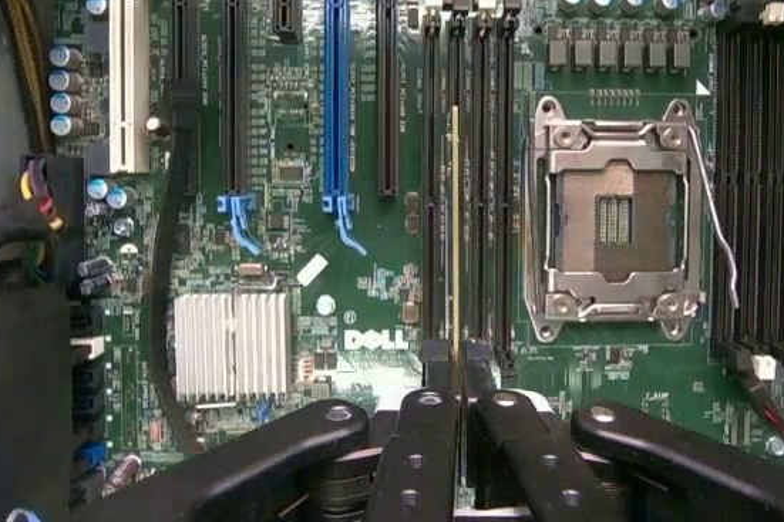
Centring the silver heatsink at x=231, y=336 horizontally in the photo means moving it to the right.
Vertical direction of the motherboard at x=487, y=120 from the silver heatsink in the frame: up
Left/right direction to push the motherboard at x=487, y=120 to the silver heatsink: left.
